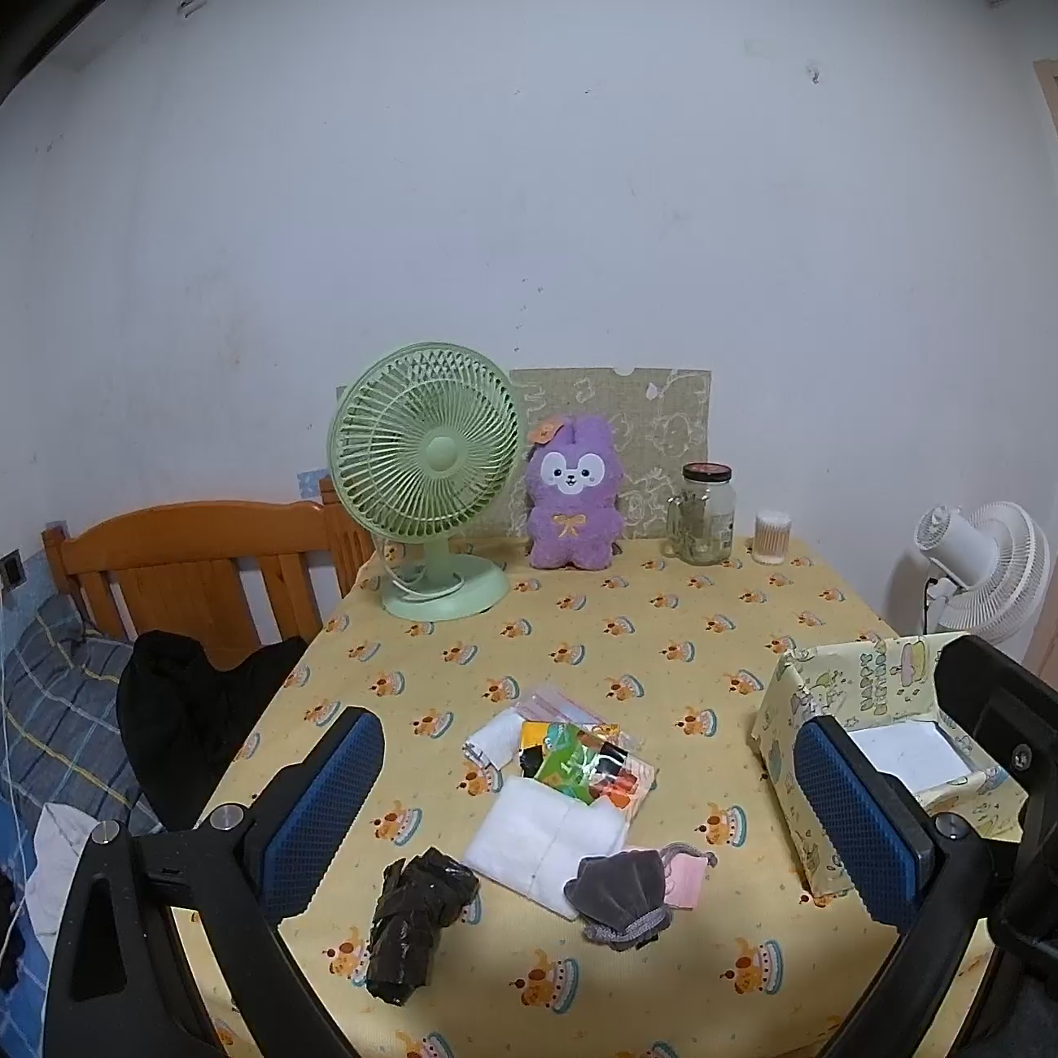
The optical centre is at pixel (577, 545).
[request] What is the camera-relative position of the purple plush toy, in inches, with the axes x right, y down, z forward?
[reply] -0.7, -5.2, 27.8
